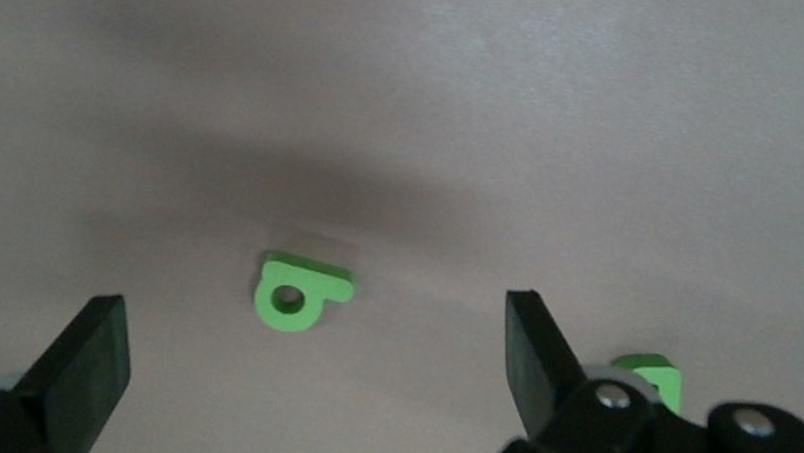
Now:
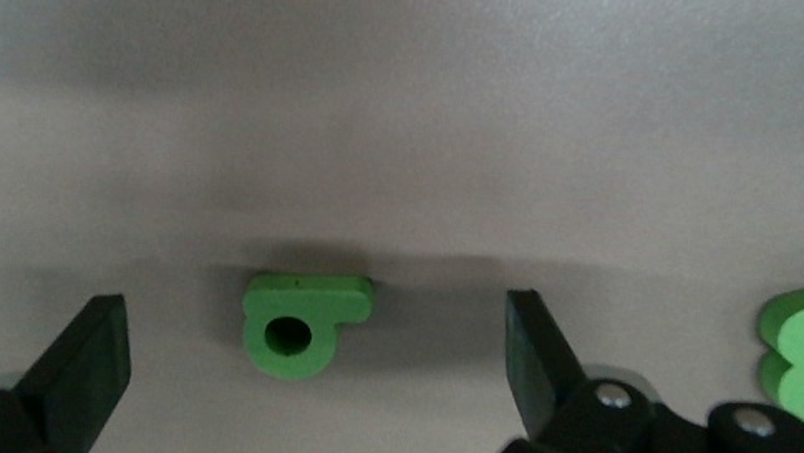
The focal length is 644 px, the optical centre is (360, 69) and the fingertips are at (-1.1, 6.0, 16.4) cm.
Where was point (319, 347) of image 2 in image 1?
[307, 313]
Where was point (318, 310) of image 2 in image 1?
[311, 285]
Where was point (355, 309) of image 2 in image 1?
[340, 291]
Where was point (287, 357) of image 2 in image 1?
[282, 314]
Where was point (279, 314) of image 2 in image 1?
[283, 283]
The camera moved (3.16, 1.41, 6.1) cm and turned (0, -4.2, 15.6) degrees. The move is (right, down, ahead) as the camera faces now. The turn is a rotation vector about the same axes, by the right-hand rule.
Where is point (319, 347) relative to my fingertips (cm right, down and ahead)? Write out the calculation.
Same point in image 1: (307, 313)
Lens distortion: small
Corrected for the turn = (307, 313) rotated by (0, 4.2, -15.6) degrees = (421, 312)
Shift in x = 421 − 319 = 102 px
Pixels from centre = 421 − 360 = 61 px
Depth = (focal length × move right − pixels from centre × move ahead) ÷ shift = (644 × 3.16 − 61 × 6.1) ÷ 102 = (2035.04 − 372.1) ÷ 102 = 1662.94 ÷ 102 = 16.3 cm
Right of the camera = (x − centre x) × depth ÷ focal length = (319 − 360) × 16.3 ÷ 644 = -1.0 cm
Down from the camera = (y − centre y) × depth ÷ focal length = (347 − 69) × 16.3 ÷ 644 = 7.0 cm
From the fingertips = (right, down, depth) − fingertips = (-1.0, 7.0, 16.3) − (-1.1, 6.0, 16.4) = (0.1, 1.0, -0.1) cm
Between the fingers? maybe
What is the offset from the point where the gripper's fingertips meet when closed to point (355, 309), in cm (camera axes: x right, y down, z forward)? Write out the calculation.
Same point in image 1: (340, 291)
Lens distortion: small
Corrected for the turn = (340, 291) rotated by (0, 4.2, -15.6) degrees = (447, 283)
Shift in x = 447 − 355 = 92 px
Pixels from centre = 447 − 360 = 87 px
Depth = (focal length × move right − pixels from centre × move ahead) ÷ shift = (644 × 3.16 − 87 × 6.1) ÷ 92 = (2035.04 − 530.7) ÷ 92 = 1504.34 ÷ 92 = 16.4 cm
Right of the camera = (x − centre x) × depth ÷ focal length = (355 − 360) × 16.4 ÷ 644 = -0.1 cm
Down from the camera = (y − centre y) × depth ÷ focal length = (309 − 69) × 16.4 ÷ 644 = 6.1 cm
From the fingertips = (right, down, depth) − fingertips = (-0.1, 6.1, 16.4) − (-1.1, 6.0, 16.4) = (1.0, 0.1, 0.0) cm
Between the fingers? yes
